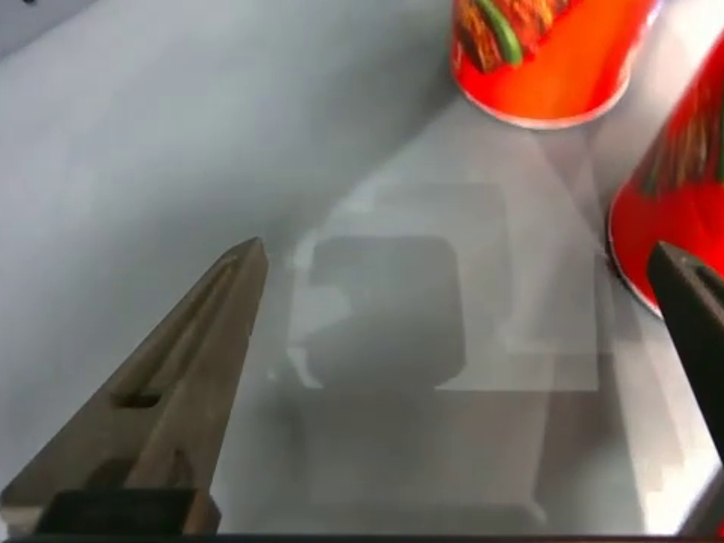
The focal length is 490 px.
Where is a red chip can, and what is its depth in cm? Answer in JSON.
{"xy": [542, 52], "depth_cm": 14.6}
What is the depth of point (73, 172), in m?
0.175
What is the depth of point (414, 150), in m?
0.168
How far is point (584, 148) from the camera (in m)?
0.164
